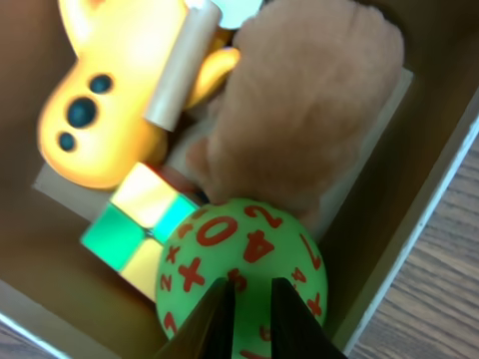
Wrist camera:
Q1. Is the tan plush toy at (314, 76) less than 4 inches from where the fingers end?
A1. yes

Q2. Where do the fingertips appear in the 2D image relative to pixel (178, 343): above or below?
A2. In the 2D image, the fingertips are above pixel (178, 343).

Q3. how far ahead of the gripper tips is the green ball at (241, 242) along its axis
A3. Estimated 17 millimeters.

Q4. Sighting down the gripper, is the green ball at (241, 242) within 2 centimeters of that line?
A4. yes

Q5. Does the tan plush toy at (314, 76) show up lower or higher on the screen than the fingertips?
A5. In the image, the tan plush toy at (314, 76) appears higher than the fingertips.

